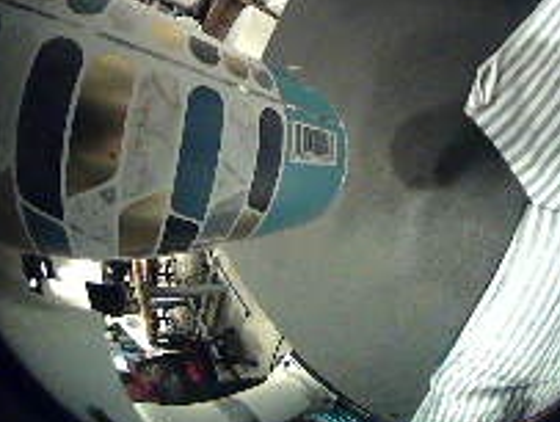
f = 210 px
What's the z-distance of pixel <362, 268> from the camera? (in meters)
0.213 m.
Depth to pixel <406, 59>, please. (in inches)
5.9 in.
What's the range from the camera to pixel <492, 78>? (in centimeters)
7.9 cm.
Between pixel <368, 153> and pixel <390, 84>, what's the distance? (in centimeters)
8.1 cm.
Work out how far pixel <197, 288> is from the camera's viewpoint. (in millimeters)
1790 mm.
